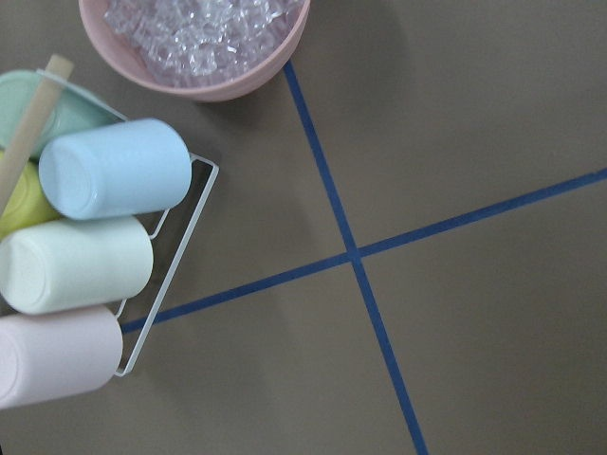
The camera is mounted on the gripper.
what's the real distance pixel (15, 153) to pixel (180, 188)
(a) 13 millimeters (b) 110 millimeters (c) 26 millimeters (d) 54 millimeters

(b) 110 millimeters

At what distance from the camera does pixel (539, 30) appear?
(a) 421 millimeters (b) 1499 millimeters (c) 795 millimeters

(a) 421 millimeters

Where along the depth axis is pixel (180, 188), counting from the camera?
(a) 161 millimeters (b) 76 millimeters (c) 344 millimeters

(c) 344 millimeters

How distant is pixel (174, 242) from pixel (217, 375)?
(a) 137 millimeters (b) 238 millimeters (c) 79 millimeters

(a) 137 millimeters

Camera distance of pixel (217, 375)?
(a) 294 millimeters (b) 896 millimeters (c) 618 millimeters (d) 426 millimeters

(d) 426 millimeters

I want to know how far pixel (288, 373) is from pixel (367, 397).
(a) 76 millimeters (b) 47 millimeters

(a) 76 millimeters

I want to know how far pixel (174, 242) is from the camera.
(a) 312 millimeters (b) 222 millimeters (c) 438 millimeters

(c) 438 millimeters

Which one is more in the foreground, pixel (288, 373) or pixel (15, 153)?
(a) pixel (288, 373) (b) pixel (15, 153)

(b) pixel (15, 153)

